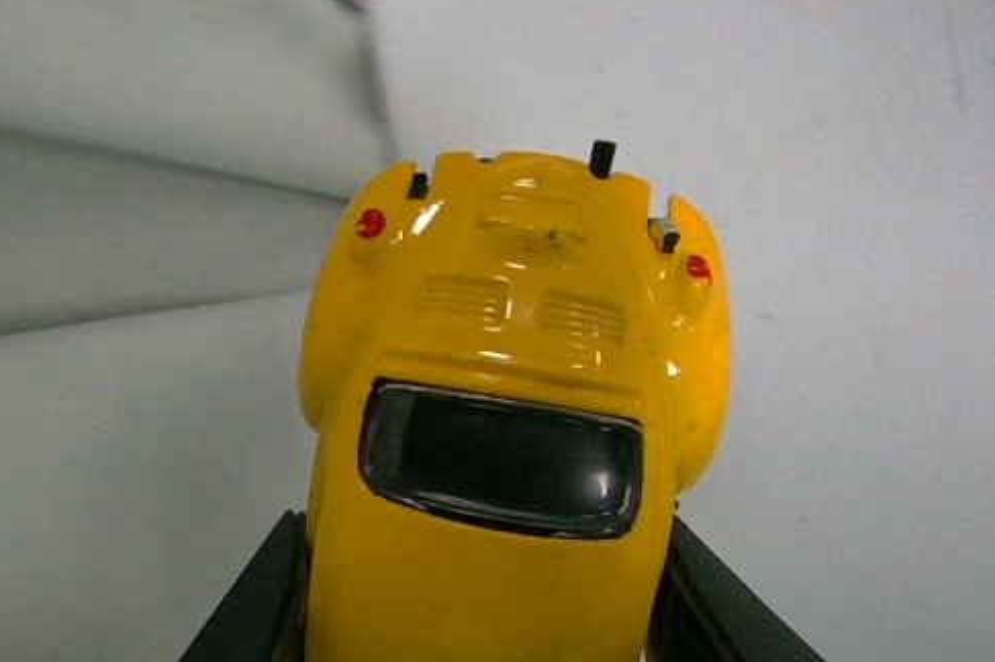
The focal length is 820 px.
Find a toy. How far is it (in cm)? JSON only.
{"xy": [515, 356], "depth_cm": 8.2}
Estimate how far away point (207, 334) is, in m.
0.196
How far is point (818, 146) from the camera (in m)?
0.231
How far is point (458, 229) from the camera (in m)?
0.089
